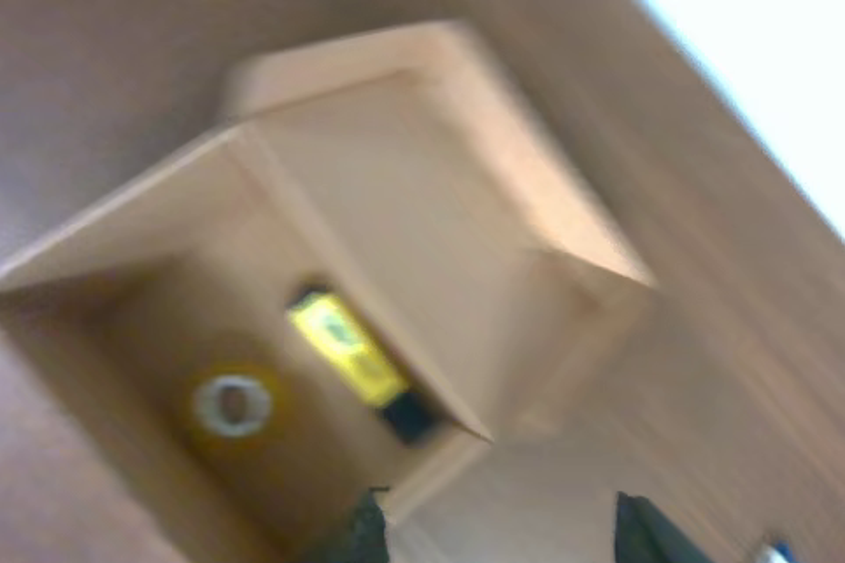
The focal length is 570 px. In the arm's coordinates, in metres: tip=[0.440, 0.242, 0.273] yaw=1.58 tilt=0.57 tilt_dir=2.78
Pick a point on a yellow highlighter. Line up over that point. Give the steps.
Yellow highlighter: at (323, 318)
Spot straight below the gripper: (407, 409)
Error right in the picture ~ -0.052 m
Error up in the picture ~ 0.055 m
Picture right, in the arm's axes = (cos(yaw), sin(yaw)) = (cos(1.58), sin(1.58)) = (-0.009, 1.000)
Picture up, in the arm's axes = (-sin(yaw), cos(yaw)) = (-1.000, -0.009)
Move = error right * picture right + error up * picture up = -0.052 * (-0.009, 1.000) + 0.055 * (-1.000, -0.009) = (-0.055, -0.052) m
Target = tip + move = (0.440, 0.242) + (-0.055, -0.052) = (0.385, 0.190) m
Distance to move = sqrt((-0.055)**2 + (-0.052)**2) = 0.076 m
Lined up already (within 0.02 m)? 0.076 >= 0.02, so no
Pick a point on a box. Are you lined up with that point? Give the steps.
Box: at (381, 183)
Spot straight below the gripper: (407, 409)
Error right in the picture ~ -0.021 m
Error up in the picture ~ 0.123 m
Picture right, in the arm's axes = (cos(yaw), sin(yaw)) = (cos(1.58), sin(1.58)) = (-0.009, 1.000)
Picture up, in the arm's axes = (-sin(yaw), cos(yaw)) = (-1.000, -0.009)
Move = error right * picture right + error up * picture up = -0.021 * (-0.009, 1.000) + 0.123 * (-1.000, -0.009) = (-0.123, -0.022) m
Target = tip + move = (0.440, 0.242) + (-0.123, -0.022) = (0.317, 0.220) m
Distance to move = sqrt((-0.123)**2 + (-0.022)**2) = 0.125 m
Lined up (within 0.02 m)? 0.125 >= 0.02, so no
